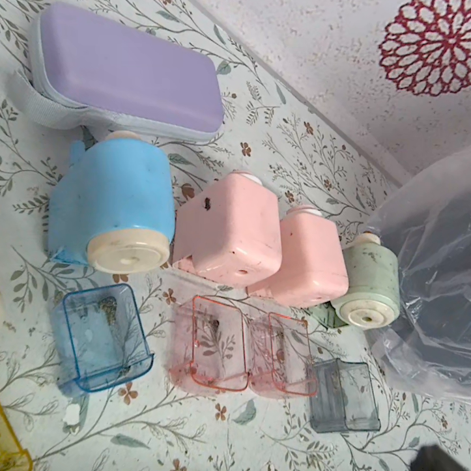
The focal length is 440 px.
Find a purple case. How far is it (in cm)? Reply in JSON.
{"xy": [113, 75], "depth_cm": 31.1}
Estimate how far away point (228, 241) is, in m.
0.300
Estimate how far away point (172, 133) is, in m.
0.361
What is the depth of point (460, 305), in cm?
40.9
